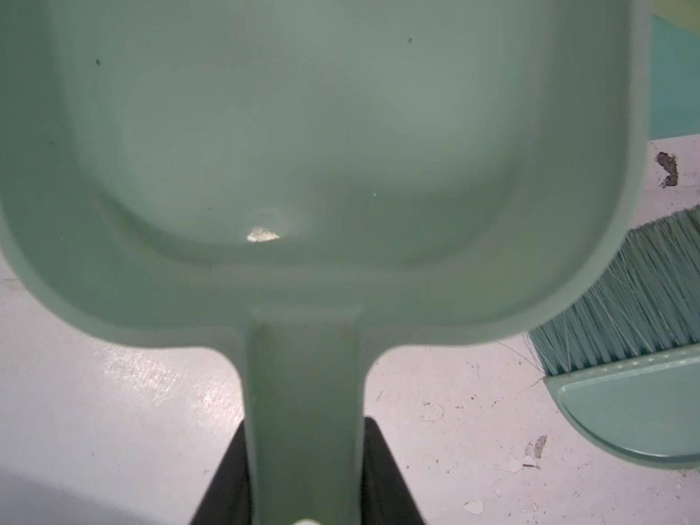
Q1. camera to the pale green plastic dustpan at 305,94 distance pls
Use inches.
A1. 3.6 inches

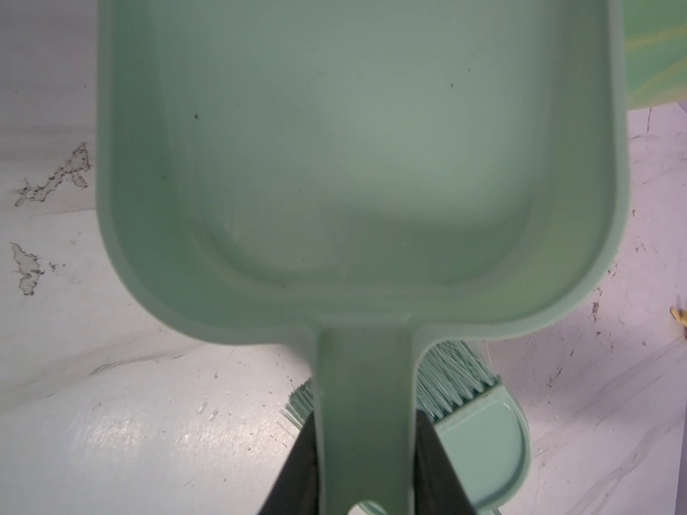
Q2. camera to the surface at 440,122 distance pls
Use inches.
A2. 3.8 inches

